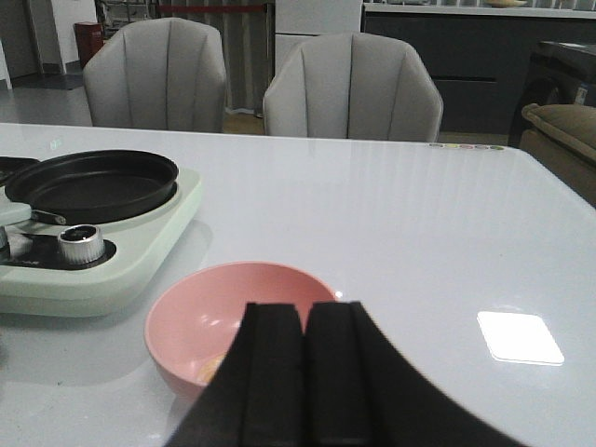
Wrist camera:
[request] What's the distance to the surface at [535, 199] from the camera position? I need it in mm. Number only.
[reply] 664
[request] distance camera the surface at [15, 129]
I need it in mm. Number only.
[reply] 898
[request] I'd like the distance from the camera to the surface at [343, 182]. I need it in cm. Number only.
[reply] 70.4
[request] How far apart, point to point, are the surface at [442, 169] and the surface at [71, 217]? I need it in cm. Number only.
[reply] 57.6
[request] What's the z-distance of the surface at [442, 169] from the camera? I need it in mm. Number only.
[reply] 771
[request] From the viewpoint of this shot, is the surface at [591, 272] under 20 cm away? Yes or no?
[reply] no
